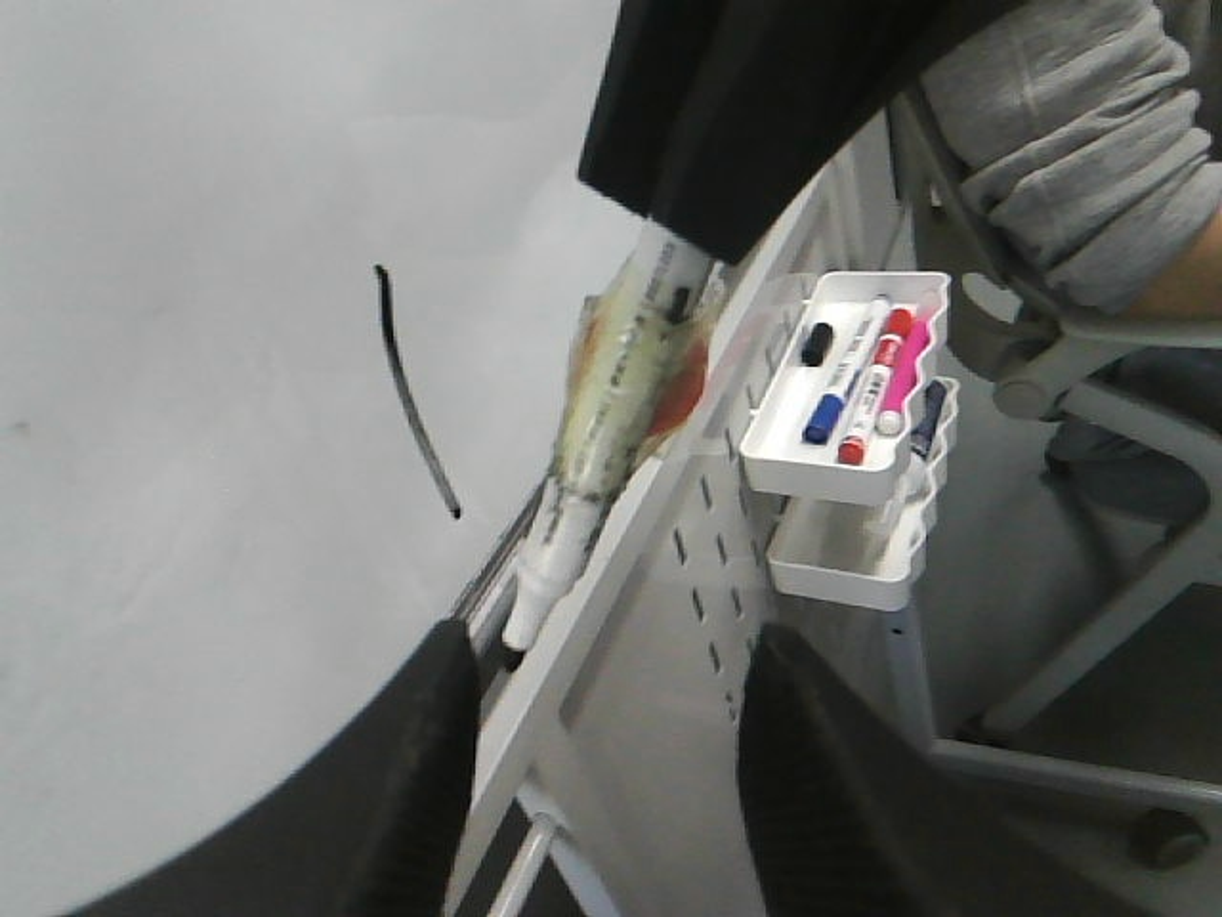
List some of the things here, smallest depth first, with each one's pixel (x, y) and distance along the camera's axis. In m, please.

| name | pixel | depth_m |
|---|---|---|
| red marker | [852, 449] | 0.524 |
| white plastic tray | [774, 451] | 0.537 |
| blue marker | [818, 430] | 0.548 |
| pink marker | [902, 383] | 0.560 |
| white plastic tray | [820, 549] | 0.582 |

